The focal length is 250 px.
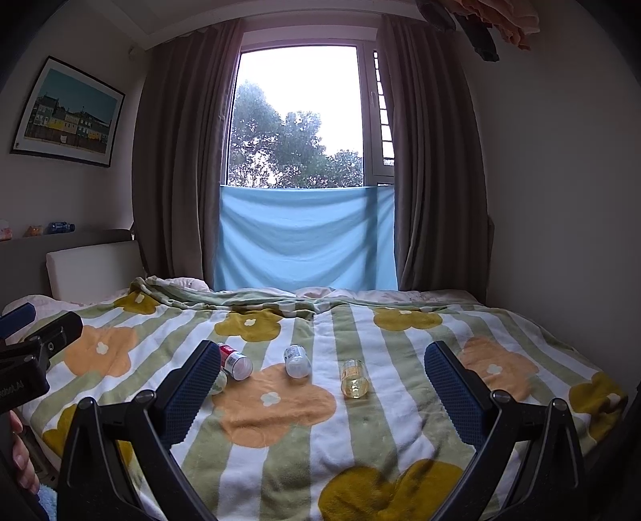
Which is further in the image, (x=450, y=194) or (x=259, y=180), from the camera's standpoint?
(x=259, y=180)

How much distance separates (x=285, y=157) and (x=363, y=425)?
1.396 metres

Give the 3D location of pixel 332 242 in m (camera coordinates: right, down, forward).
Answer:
(0.070, -0.178, 1.400)

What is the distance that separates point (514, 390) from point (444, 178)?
1.110m

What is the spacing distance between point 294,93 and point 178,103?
73.1 cm

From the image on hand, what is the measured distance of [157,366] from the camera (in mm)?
532

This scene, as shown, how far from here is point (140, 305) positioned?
81.5 centimetres

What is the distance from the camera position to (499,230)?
1.056m

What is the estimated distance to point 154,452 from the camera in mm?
43

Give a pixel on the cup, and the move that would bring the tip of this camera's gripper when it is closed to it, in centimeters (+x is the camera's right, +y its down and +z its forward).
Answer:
(353,378), offset (6.9, 18.0, 34.9)

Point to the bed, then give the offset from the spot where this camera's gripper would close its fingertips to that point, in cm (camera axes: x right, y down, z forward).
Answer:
(400, 432), offset (14.0, 24.1, 22.1)

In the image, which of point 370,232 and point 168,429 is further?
point 370,232

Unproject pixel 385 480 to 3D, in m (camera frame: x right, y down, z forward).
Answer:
(0.097, 0.306, 0.260)

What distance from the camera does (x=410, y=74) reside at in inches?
40.08

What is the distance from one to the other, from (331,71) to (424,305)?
1.551m

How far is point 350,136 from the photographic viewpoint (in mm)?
1332

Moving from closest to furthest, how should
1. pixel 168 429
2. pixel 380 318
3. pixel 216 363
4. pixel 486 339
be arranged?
pixel 168 429 < pixel 216 363 < pixel 486 339 < pixel 380 318

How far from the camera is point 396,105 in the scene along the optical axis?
1096 mm

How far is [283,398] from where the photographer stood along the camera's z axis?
1.563ft
